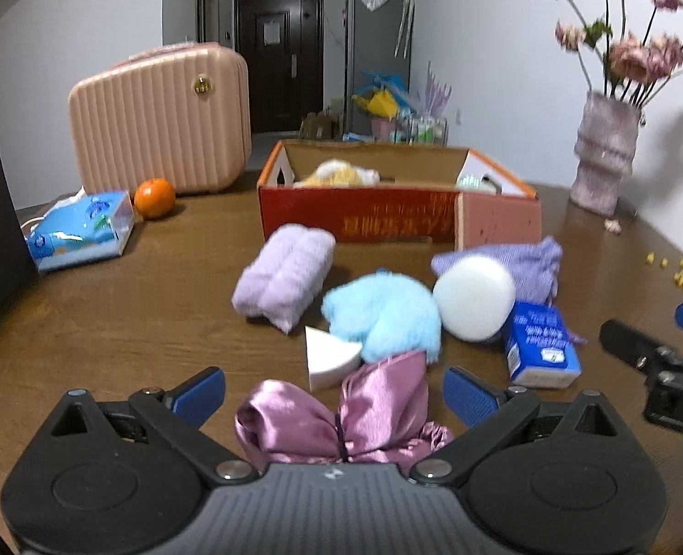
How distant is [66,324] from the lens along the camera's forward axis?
256mm

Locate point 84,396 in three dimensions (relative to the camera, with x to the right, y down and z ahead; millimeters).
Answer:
(-75, 35, 75)

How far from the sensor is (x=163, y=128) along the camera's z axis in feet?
1.401

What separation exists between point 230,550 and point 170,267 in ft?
1.149

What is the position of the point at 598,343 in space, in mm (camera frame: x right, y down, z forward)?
(243, 60, 252)

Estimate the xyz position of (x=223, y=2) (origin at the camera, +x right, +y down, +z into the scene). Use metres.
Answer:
(-1.415, -3.382, 2.996)

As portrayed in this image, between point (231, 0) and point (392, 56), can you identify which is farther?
point (231, 0)

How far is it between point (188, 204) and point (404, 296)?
0.386 m

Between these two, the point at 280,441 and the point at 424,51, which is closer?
the point at 280,441

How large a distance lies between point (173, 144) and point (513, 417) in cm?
53.0

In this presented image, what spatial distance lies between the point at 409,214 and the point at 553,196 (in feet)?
1.401

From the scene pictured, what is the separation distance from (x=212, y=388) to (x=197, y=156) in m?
0.443

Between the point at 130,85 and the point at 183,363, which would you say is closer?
the point at 183,363

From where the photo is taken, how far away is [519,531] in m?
0.037

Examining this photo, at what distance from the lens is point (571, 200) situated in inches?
22.50

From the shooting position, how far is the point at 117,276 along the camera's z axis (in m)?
0.322

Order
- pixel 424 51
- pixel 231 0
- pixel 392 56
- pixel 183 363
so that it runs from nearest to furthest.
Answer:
pixel 183 363 < pixel 424 51 < pixel 392 56 < pixel 231 0

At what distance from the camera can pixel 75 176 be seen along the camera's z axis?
2320 mm

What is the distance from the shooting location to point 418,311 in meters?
0.234

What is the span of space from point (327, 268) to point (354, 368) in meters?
0.105

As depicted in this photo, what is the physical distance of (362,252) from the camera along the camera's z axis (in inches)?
14.39

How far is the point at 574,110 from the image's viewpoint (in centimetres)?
78.9

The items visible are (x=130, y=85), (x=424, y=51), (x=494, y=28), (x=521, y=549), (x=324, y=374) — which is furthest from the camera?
(x=424, y=51)
